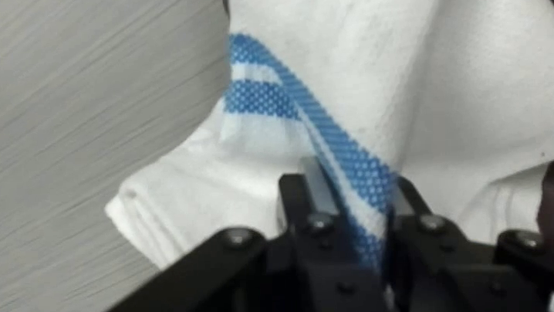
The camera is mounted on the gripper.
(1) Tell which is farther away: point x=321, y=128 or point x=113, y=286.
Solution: It's point x=113, y=286.
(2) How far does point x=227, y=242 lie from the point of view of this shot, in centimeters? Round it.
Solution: Somewhere near 12cm.
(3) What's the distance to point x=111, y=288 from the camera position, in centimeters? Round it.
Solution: The depth is 30cm.
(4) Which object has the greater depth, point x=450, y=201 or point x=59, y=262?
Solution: I'd go with point x=59, y=262.
